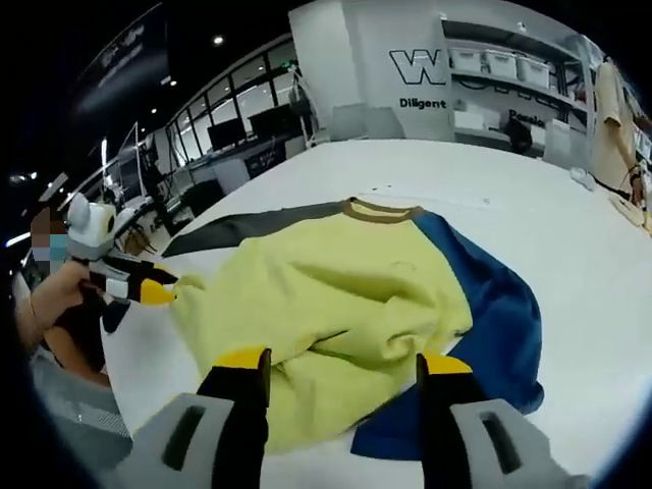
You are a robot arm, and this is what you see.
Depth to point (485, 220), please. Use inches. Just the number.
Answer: 11.2
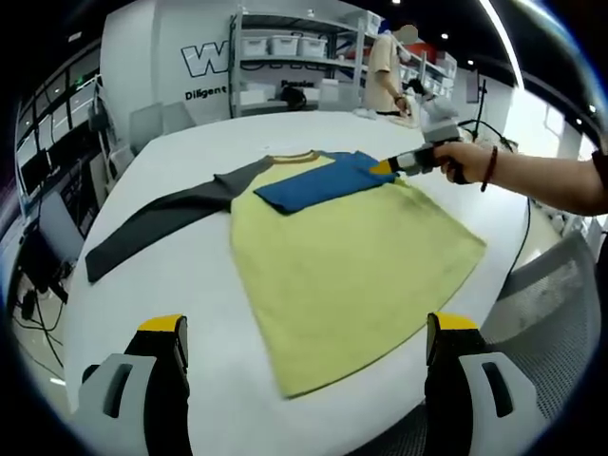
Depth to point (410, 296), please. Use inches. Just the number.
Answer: 7.6
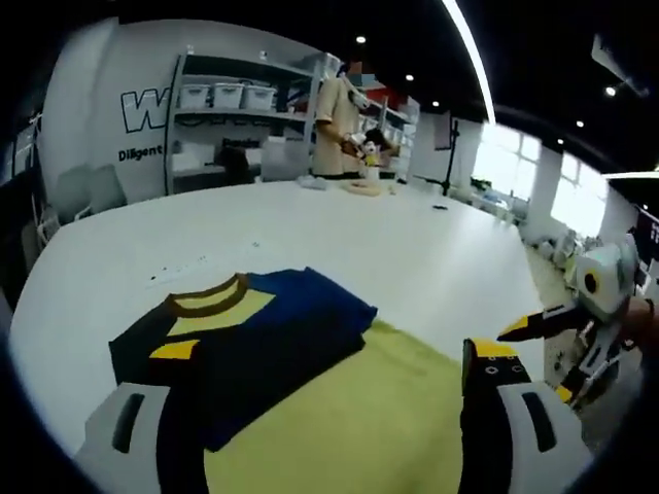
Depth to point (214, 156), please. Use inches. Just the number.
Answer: 76.6
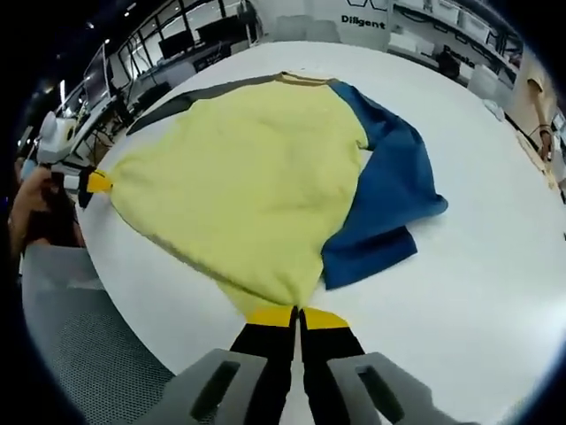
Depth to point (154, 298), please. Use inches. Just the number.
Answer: 5.4
